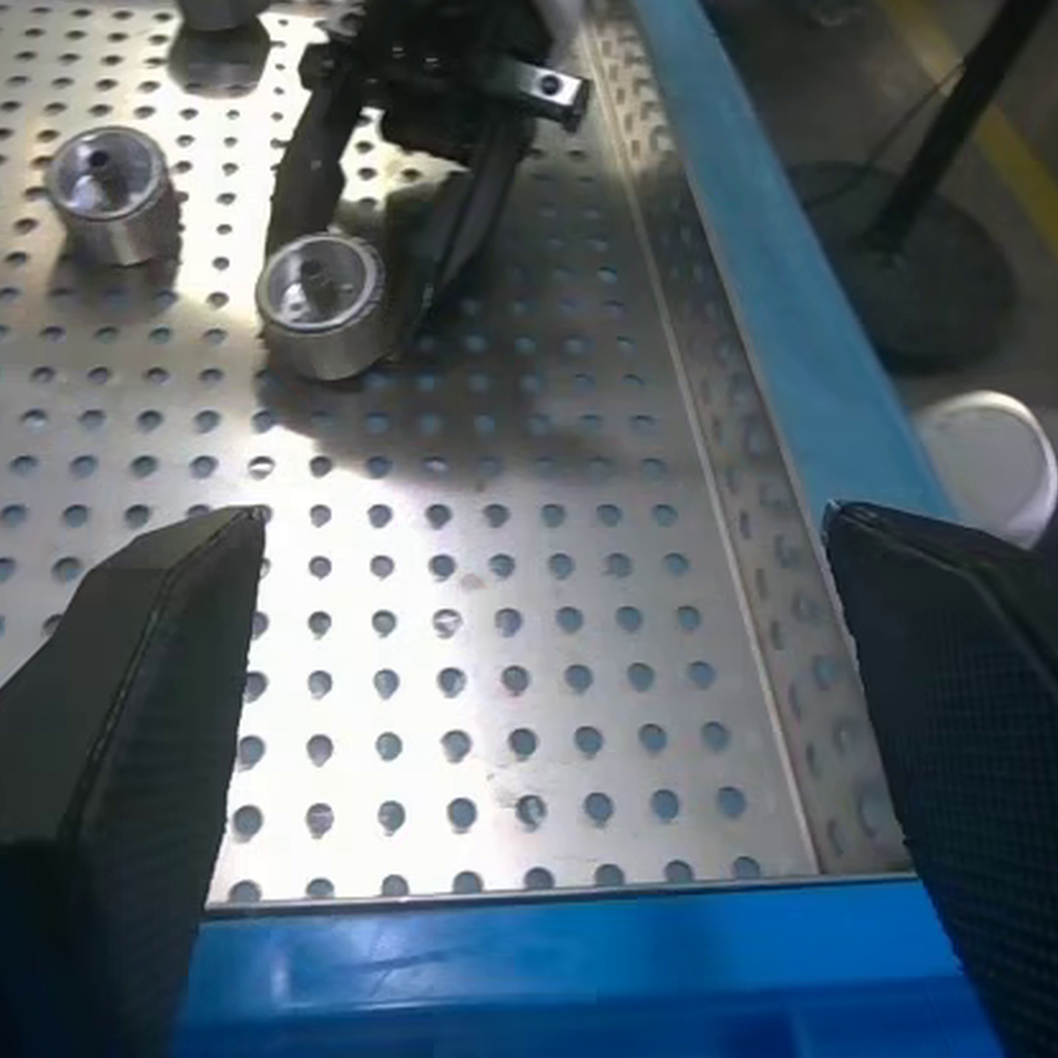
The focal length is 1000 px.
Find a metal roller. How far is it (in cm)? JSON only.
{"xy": [113, 192], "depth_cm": 28.6}
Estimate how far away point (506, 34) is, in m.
0.259
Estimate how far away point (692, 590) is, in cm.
24.1
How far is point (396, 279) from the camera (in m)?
0.300
